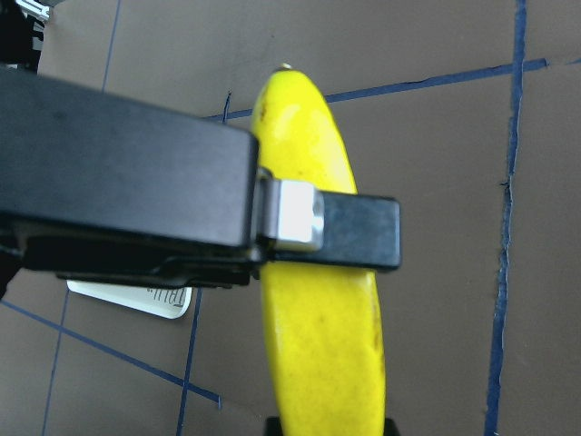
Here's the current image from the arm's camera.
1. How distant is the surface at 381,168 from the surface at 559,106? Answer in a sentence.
The segment joining the surface at 559,106 and the surface at 381,168 has a length of 172 millimetres.
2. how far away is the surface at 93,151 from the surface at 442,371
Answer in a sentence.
distance from the surface at 442,371 to the surface at 93,151 is roughly 393 millimetres
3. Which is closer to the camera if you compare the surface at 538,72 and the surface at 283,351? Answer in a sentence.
Of the surface at 538,72 and the surface at 283,351, the lower depth value goes to the surface at 283,351.
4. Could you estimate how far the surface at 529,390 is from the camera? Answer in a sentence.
The range from the camera to the surface at 529,390 is 347 millimetres.
